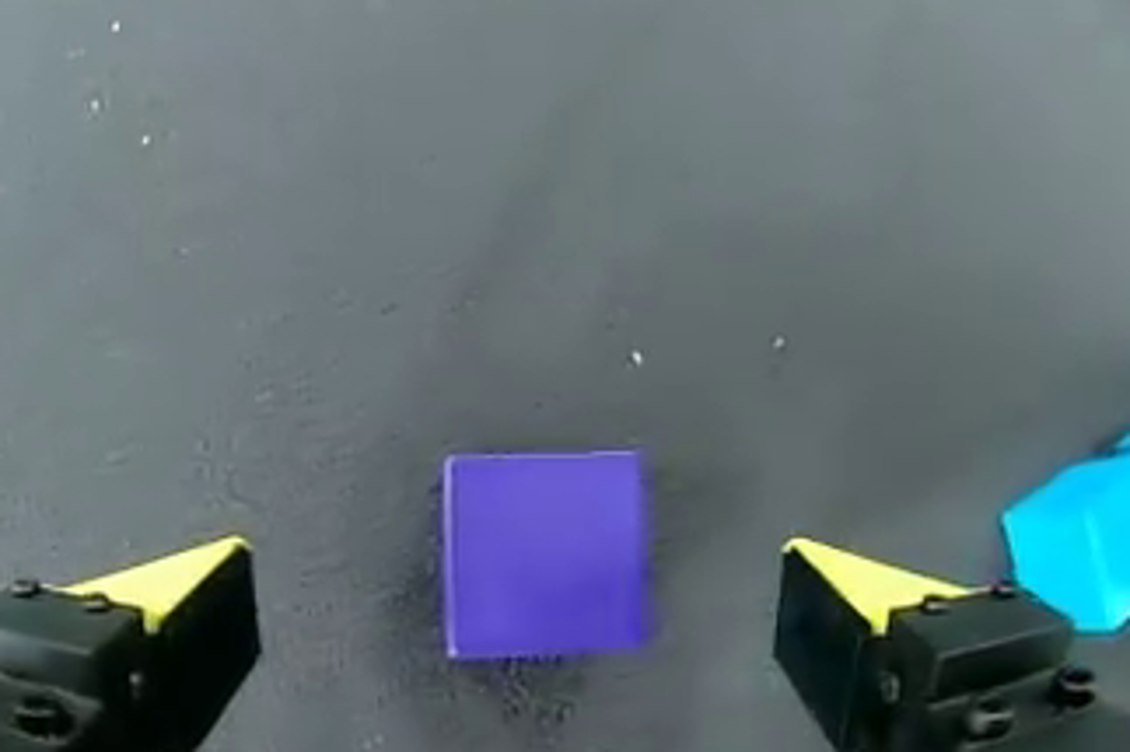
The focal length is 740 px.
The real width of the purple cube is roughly 1.1 in.
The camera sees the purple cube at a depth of 3.9 in.
